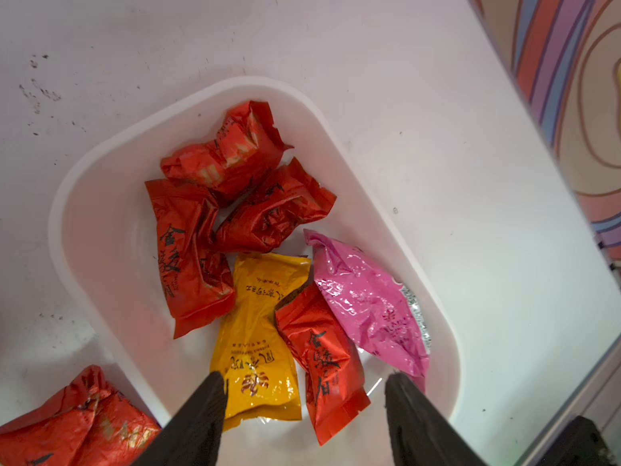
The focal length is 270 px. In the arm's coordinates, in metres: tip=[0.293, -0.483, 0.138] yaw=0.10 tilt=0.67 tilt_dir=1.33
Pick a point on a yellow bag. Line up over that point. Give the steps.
Yellow bag: pixel (254, 362)
Where the gripper would land: (273, 344)
Gap right in the image ≈ -0.012 m
Gap up in the image ≈ -0.009 m
Image right, in the arm's axes = (cos(yaw), sin(yaw)) = (cos(0.10), sin(0.10)) = (0.995, 0.100)
Image up, in the arm's axes = (-sin(yaw), cos(yaw)) = (-0.100, 0.995)
Move = gap right * image right + gap up * image up = -0.012 * (0.995, 0.100) + (-0.009) * (-0.100, 0.995) = (-0.011, -0.010) m
Target = tip + move = (0.293, -0.483) + (-0.011, -0.010) = (0.282, -0.493) m
Distance to move = sqrt((-0.011)^2 + (-0.010)^2) = 0.015 m
Lined up already (within 0.02 m)? 0.015 < 0.02, so yes
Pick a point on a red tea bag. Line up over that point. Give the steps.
Red tea bag: pixel (195, 276)
Where the gripper would land: (273, 344)
Gap right in the image ≈ -0.049 m
Gap up in the image ≈ 0.039 m
Image right, in the arm's axes = (cos(yaw), sin(yaw)) = (cos(0.10), sin(0.10)) = (0.995, 0.100)
Image up, in the arm's axes = (-sin(yaw), cos(yaw)) = (-0.100, 0.995)
Move = gap right * image right + gap up * image up = -0.049 * (0.995, 0.100) + 0.039 * (-0.100, 0.995) = (-0.053, 0.034) m
Target = tip + move = (0.293, -0.483) + (-0.053, 0.034) = (0.240, -0.449) m
Distance to move = sqrt((-0.053)^2 + 0.034^2) = 0.063 m
Lined up already (within 0.02 m)? 0.063 >= 0.02, so no
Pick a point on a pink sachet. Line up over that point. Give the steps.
Pink sachet: pixel (374, 306)
Where the gripper would land: (273, 344)
Gap right in the image ≈ 0.071 m
Gap up in the image ≈ 0.019 m
Image right, in the arm's axes = (cos(yaw), sin(yaw)) = (cos(0.10), sin(0.10)) = (0.995, 0.100)
Image up, in the arm's axes = (-sin(yaw), cos(yaw)) = (-0.100, 0.995)
Move = gap right * image right + gap up * image up = 0.071 * (0.995, 0.100) + 0.019 * (-0.100, 0.995) = (0.069, 0.026) m
Target = tip + move = (0.293, -0.483) + (0.069, 0.026) = (0.362, -0.457) m
Distance to move = sqrt(0.069^2 + 0.026^2) = 0.074 m
Lined up already (within 0.02 m)? 0.074 >= 0.02, so no
